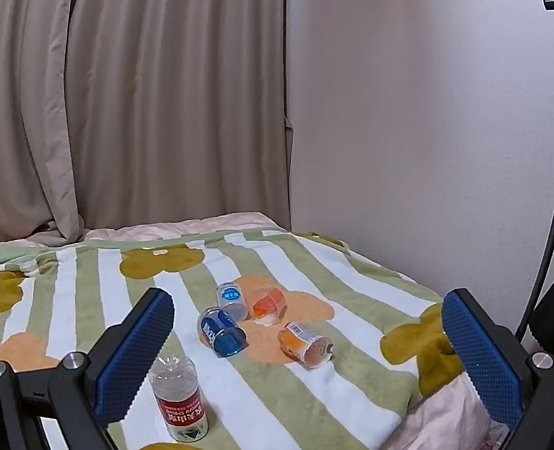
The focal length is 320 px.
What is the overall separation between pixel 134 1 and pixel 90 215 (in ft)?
2.823

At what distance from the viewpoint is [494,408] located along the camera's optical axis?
0.066 m

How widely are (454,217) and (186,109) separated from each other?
104.9 cm

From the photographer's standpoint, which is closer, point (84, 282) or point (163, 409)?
point (163, 409)

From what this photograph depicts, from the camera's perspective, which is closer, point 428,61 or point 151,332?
point 151,332

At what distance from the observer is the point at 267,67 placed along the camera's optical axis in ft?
4.269

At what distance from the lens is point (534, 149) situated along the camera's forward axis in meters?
0.524

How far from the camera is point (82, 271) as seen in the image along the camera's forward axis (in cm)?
72.7

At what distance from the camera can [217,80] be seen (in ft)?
4.052

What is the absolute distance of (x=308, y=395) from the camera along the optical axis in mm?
394

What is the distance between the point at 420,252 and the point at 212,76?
1043 mm

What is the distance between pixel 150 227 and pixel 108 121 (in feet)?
1.412

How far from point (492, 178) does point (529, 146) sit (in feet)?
0.421

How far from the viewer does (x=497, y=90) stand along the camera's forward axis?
575 millimetres

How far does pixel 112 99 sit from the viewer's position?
3.323 ft

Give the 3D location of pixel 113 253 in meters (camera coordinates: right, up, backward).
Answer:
(-0.464, -0.089, -0.822)

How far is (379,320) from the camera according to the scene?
1.762 feet

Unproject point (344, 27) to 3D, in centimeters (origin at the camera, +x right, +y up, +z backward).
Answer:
(23.3, 71.6, -97.9)

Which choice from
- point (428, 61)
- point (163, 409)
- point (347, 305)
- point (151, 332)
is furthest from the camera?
point (428, 61)

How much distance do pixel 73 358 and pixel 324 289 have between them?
61.1 centimetres

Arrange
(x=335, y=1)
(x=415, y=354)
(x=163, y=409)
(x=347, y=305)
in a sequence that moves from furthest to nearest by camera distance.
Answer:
(x=335, y=1), (x=347, y=305), (x=415, y=354), (x=163, y=409)

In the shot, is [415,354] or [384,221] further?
[384,221]

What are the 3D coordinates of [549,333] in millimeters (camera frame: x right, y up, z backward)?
(462, -204, -378)
